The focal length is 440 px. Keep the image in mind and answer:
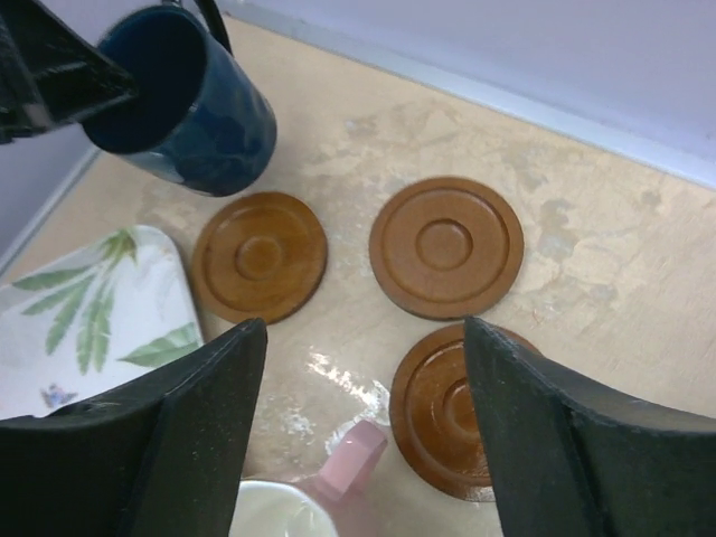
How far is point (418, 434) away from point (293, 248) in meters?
0.16

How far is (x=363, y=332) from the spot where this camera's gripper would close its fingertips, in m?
0.17

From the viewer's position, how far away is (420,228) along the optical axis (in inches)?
12.79

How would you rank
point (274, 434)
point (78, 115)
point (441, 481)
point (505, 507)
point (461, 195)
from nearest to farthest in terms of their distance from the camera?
1. point (505, 507)
2. point (78, 115)
3. point (441, 481)
4. point (274, 434)
5. point (461, 195)

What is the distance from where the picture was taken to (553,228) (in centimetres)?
31.6

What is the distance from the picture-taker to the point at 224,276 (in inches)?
13.43

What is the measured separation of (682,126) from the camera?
31.7 cm

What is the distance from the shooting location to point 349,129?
376mm

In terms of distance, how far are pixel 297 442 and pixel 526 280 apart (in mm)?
194

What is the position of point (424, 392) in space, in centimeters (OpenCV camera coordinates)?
(3.8, 7.7, 28.9)

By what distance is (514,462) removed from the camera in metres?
0.10

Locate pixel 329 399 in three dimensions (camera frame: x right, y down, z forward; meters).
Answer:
(-0.026, 0.086, 0.305)

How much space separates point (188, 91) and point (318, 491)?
0.851ft

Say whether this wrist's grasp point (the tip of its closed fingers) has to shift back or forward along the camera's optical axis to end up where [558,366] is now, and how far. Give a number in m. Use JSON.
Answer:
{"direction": "back", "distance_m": 0.048}

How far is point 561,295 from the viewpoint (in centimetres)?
30.0

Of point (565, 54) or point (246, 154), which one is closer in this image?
point (246, 154)

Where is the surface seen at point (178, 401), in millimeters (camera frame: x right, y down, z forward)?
(-36, 24, 83)

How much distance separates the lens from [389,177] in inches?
13.91

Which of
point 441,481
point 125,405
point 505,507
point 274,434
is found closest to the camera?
point 125,405

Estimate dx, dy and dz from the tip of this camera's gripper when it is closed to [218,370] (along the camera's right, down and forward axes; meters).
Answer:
(-0.034, 0.005, -0.044)

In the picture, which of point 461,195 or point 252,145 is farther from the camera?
point 461,195

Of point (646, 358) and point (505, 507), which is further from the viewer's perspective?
point (646, 358)

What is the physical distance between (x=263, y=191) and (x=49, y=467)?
1.104 ft

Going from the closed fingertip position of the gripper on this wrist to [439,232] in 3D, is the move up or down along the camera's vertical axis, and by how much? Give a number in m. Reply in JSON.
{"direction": "up", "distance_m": 0.050}

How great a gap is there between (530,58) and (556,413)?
13.42 inches

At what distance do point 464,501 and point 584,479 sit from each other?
0.756 ft

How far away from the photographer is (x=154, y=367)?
0.33m
